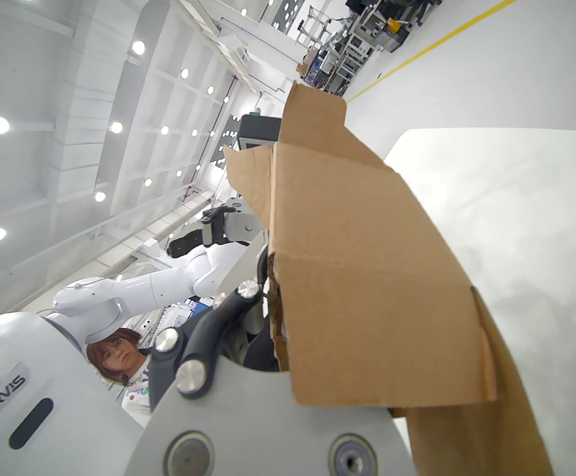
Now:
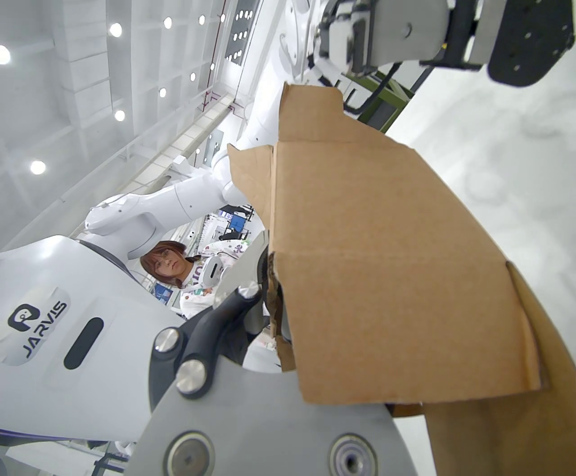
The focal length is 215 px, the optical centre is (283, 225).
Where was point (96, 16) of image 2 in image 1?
[101, 114]
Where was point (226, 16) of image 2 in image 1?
[215, 133]
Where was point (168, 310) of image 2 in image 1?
[117, 403]
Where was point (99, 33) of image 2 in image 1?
[100, 127]
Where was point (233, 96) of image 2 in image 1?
[213, 192]
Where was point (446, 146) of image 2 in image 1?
hidden
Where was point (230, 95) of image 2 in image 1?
[210, 191]
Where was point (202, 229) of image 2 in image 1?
[160, 318]
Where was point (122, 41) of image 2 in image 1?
[120, 137]
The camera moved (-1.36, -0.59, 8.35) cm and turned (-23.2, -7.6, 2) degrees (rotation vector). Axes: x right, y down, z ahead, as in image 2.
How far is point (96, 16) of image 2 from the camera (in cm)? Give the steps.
Same point in image 1: (101, 114)
Lens distortion: too large to triangulate
Depth ≈ 294.9 cm
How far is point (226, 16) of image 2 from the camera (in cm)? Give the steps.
Same point in image 1: (215, 133)
Lens distortion: too large to triangulate
Depth ≈ 523.0 cm
